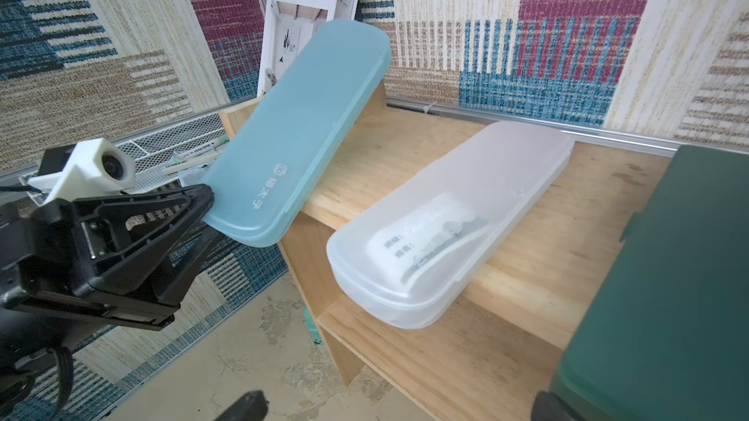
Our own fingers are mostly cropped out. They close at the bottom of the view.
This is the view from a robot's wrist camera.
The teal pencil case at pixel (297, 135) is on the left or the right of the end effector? left
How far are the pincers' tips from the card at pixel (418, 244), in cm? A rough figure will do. 8
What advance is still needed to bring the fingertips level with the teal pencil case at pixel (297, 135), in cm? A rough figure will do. 18
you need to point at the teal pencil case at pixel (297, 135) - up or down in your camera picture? up
